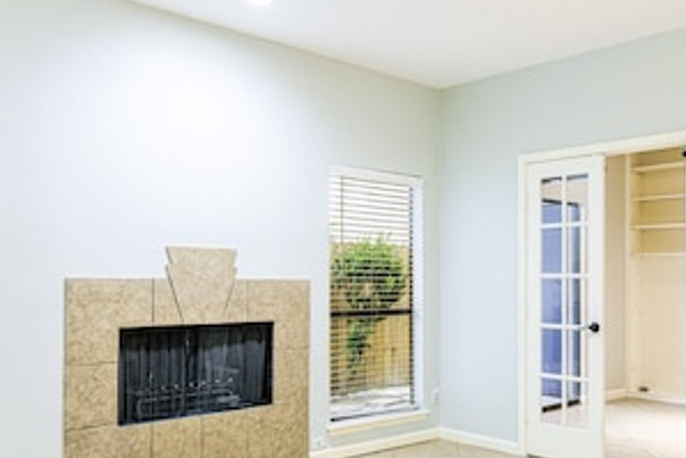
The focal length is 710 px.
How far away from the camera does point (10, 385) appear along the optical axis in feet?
12.8

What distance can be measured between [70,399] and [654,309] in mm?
5953

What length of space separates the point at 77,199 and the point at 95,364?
920 millimetres

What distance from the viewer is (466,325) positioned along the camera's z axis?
5.61 metres

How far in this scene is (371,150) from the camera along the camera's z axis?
5509 mm

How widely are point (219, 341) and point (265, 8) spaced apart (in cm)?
211

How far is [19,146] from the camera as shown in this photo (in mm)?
3982

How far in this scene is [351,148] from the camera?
5.39 metres

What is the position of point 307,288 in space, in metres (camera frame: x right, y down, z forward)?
(-0.23, 0.42, 5.06)

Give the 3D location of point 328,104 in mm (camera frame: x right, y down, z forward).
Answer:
(-84, -905, 5267)

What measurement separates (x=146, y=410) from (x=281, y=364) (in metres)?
0.91

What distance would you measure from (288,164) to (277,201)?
28 cm

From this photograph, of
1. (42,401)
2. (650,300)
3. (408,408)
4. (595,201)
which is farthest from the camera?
(650,300)

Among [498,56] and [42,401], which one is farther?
[498,56]

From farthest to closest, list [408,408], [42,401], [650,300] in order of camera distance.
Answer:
[650,300], [408,408], [42,401]

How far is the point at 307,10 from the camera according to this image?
4.36 m

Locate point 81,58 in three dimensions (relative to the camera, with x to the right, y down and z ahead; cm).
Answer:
(-142, -94, 421)

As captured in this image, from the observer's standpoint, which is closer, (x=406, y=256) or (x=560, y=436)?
(x=560, y=436)

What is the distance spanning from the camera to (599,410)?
15.2 ft

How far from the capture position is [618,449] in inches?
205

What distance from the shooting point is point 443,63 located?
208 inches

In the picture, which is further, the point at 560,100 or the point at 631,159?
the point at 631,159

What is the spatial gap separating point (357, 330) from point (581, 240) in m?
1.80
